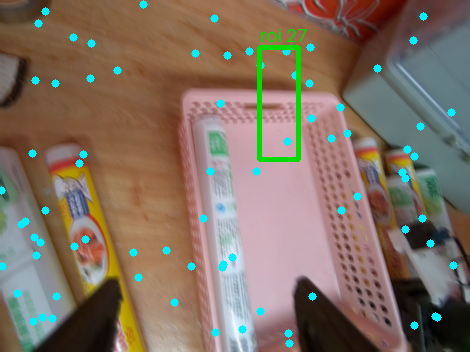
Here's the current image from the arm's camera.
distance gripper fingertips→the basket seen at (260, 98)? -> The basket seen at (260, 98) is 252 mm away.
